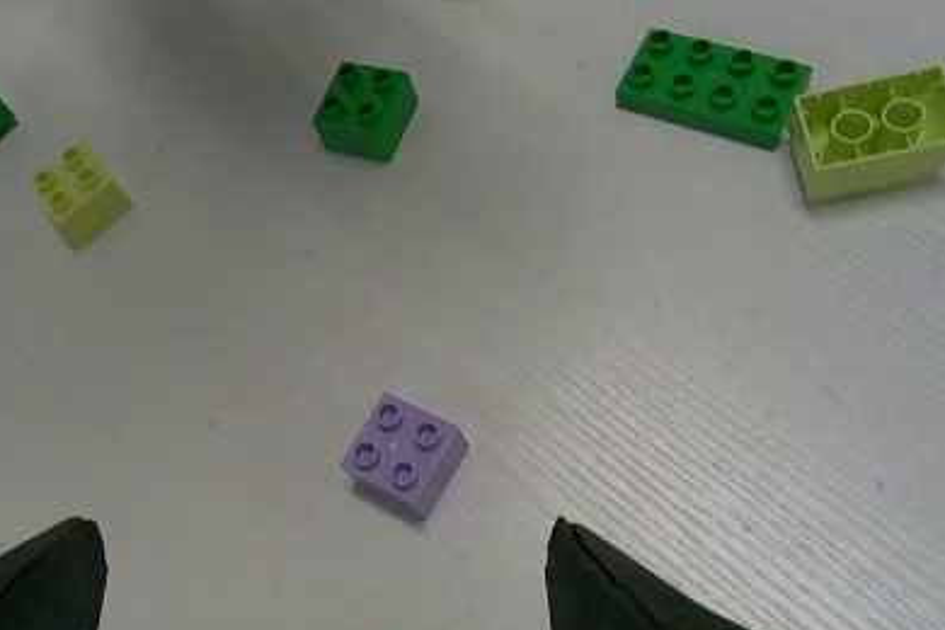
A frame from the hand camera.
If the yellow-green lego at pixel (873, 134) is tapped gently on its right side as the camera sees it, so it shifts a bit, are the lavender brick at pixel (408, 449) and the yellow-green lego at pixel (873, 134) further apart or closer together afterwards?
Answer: closer together
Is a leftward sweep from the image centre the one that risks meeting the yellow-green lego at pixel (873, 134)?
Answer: no
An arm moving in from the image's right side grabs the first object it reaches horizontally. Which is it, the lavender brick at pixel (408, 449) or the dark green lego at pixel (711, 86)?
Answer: the dark green lego
